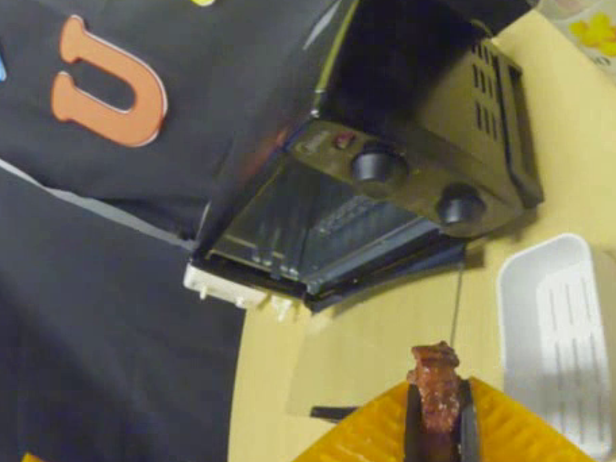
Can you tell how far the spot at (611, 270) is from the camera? 212 millimetres, roughly.
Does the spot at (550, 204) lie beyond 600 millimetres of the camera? No.
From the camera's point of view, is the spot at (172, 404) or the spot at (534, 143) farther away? The spot at (172, 404) is further away.
